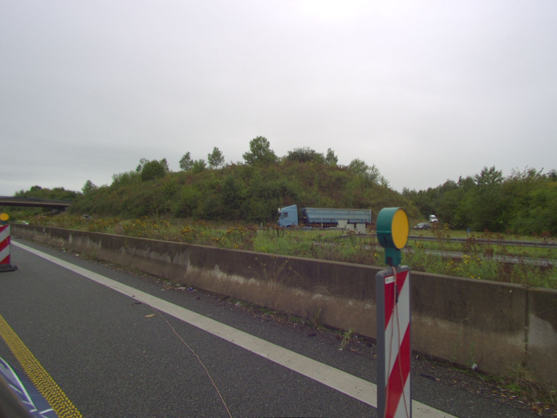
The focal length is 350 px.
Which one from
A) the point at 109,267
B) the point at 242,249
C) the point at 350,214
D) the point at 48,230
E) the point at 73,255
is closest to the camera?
the point at 242,249

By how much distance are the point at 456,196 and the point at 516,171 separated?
9.10 metres

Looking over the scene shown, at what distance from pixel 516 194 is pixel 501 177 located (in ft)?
8.79

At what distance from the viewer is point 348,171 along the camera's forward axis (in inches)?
3094

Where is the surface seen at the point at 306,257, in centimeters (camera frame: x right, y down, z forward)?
(49, 80, 594)

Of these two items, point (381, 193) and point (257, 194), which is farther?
point (381, 193)

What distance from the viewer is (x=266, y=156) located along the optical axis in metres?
78.9

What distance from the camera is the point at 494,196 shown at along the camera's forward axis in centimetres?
3593

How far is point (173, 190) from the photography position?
73127 mm

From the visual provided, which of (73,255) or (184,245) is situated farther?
(73,255)

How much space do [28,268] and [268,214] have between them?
50.4 m

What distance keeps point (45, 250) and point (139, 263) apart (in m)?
8.52

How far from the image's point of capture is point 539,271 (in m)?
3.87

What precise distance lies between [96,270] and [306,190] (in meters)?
59.6

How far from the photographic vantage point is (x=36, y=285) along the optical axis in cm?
742

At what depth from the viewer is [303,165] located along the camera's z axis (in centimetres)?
7874

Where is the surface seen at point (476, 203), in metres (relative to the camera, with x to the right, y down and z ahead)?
(23.32, -0.67, 39.93)

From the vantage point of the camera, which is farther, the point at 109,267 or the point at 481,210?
the point at 481,210

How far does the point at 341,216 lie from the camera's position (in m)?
50.8

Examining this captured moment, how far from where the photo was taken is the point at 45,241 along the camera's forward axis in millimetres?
17555

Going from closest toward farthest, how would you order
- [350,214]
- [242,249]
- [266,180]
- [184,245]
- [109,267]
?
[242,249] < [184,245] < [109,267] < [350,214] < [266,180]

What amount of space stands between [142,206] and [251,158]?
83.3ft

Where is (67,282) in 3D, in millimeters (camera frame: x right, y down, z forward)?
(-4575, 1545, 7743)
